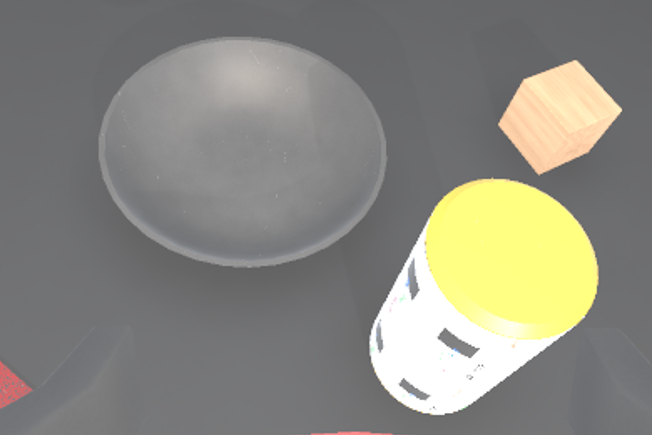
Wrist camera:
On which side, left or right, of the fingers is the bowl at pixel <243, 151>? Answer: left
How far should the hand move laterally to line up with the block at pixel <557, 116> (millimetres)? Positive means right. Answer: 120
whats the distance gripper tips -> the can at pixel <482, 295>
Answer in millimetres. Answer: 99
Along the approach axis only, how far from the fingertips to the block at pixel <557, 116> (millimetres)? Answer: 261
gripper has to go left to reach the surface at <280, 238>? Answer: yes
Which way, and how far, should the hand shift sideways to be centered on the surface at <607, 218> (millimetres)? Count right as positive. Answer: 160
